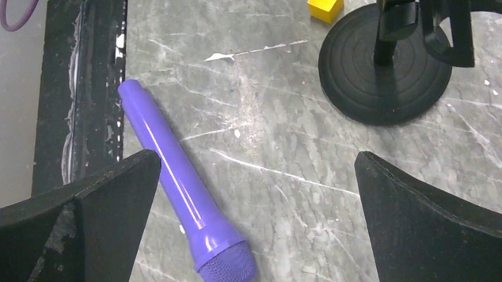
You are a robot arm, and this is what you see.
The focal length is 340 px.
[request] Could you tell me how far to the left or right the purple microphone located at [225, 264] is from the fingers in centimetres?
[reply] Best guess: 2.8 cm to the left.
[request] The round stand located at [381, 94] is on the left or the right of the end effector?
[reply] Should be right.
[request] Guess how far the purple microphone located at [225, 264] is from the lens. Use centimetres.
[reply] About 27.3 cm from the camera.
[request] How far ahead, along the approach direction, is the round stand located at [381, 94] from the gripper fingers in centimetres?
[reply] 12.6 cm ahead.
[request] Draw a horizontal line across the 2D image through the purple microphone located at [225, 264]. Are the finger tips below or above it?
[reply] In the 2D image, the finger tips are above the purple microphone located at [225, 264].
